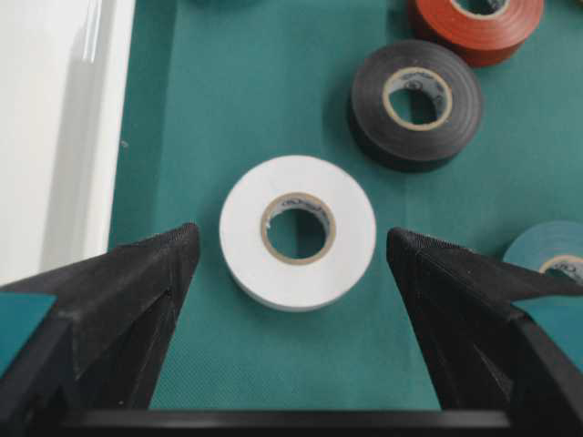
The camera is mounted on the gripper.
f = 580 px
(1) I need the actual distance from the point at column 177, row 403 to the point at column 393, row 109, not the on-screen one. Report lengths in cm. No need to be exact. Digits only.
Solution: 19
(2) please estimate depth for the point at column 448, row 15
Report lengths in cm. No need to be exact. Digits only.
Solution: 32
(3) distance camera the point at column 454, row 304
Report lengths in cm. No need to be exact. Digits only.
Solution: 12
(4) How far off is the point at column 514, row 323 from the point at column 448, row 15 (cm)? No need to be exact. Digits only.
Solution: 26
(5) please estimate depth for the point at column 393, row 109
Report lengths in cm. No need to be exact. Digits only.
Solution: 32
